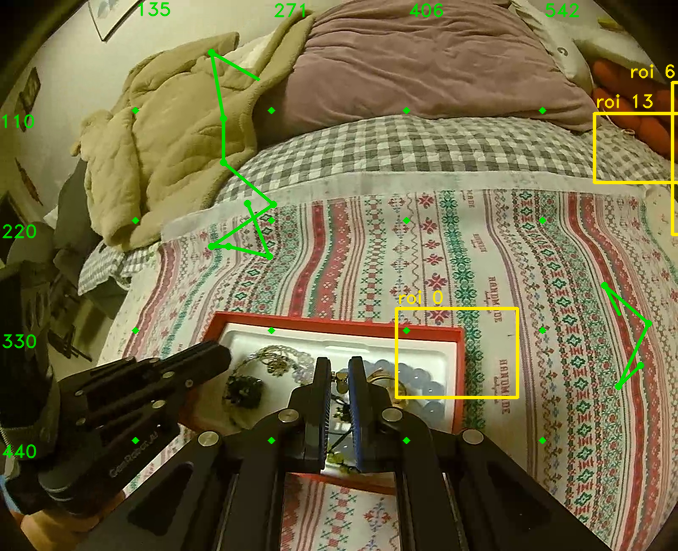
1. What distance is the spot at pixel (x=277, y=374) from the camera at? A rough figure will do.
17cm
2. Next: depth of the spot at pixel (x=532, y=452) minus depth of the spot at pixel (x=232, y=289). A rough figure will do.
-16cm
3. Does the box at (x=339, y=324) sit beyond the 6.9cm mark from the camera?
Yes
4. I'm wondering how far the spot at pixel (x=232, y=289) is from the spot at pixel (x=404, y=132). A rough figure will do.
32cm
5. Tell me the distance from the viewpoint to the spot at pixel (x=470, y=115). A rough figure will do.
36cm
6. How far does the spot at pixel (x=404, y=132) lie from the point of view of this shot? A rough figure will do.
32cm
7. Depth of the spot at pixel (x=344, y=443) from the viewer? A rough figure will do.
12cm
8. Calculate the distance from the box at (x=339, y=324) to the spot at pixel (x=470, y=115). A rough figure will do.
48cm
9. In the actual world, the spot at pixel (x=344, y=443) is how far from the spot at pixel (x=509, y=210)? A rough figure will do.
27cm
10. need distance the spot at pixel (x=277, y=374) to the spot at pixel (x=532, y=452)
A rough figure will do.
18cm
